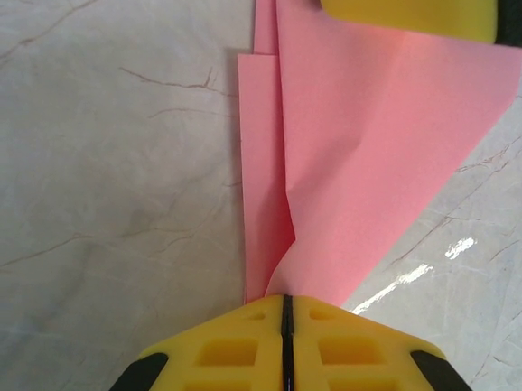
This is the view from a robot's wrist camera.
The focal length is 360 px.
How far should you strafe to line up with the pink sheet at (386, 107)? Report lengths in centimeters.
2.8 cm right
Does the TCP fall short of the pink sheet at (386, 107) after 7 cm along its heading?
no
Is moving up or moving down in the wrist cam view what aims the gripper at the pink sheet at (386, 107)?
up
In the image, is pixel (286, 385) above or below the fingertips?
below
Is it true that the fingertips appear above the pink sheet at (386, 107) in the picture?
no
